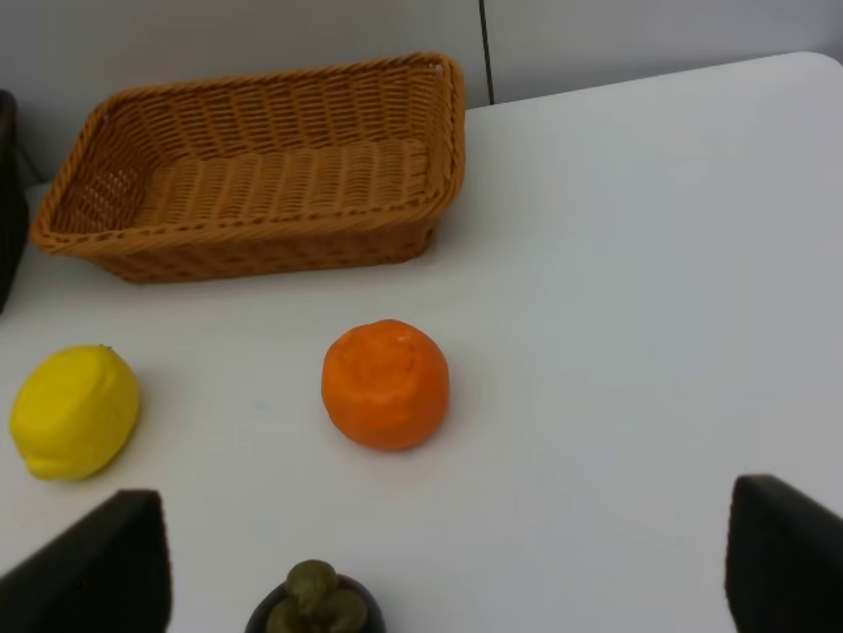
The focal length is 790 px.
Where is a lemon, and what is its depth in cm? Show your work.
Position in the image: (74, 410)
Opposite edges: (32, 371), (116, 455)
Apparent span = sqrt((116 - 32)^2 + (455 - 371)^2) = 119 px
Physical span: about 6.7 cm
Distance from the camera = focal length * physical span / apparent span = 790 * 6.7 / 119 = 44.5 cm
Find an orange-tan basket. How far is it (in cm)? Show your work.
Position in the image: (249, 249)
Opposite edges: (42, 202), (466, 150)
Apparent span = sqrt((466 - 42)^2 + (202 - 150)^2) = 427 px
Physical span: about 29.1 cm
Distance from the camera = focal length * physical span / apparent span = 790 * 29.1 / 427 = 53.8 cm
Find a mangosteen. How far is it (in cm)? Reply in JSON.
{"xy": [316, 600], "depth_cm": 33.6}
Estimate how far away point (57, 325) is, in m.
0.558
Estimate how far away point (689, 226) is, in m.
0.524
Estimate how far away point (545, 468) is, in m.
0.424
